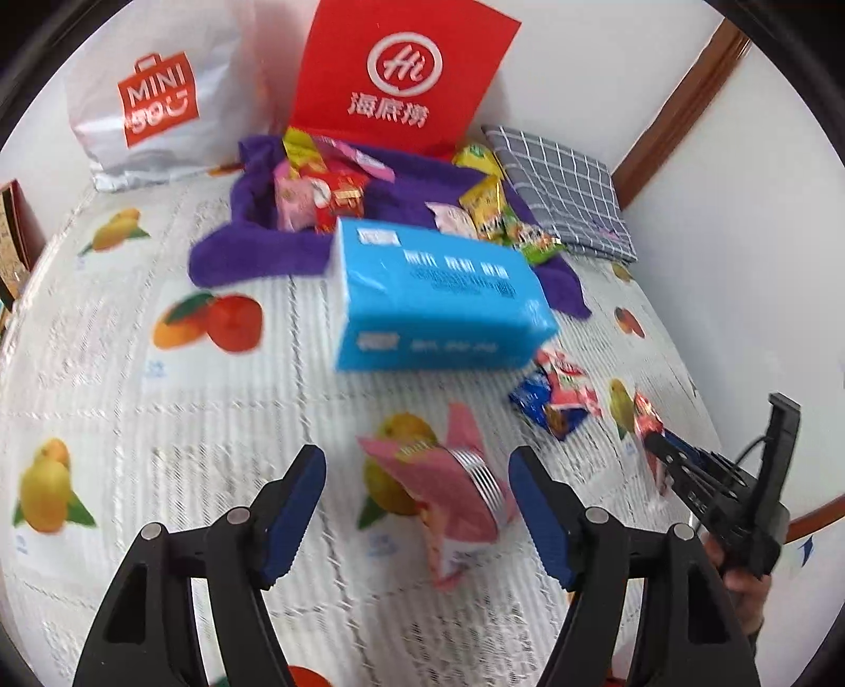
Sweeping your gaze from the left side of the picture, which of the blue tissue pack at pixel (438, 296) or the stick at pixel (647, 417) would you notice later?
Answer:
the stick
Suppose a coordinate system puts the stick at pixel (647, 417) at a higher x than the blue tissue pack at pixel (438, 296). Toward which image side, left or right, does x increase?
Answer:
right
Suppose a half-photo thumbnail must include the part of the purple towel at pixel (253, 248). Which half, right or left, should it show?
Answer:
left
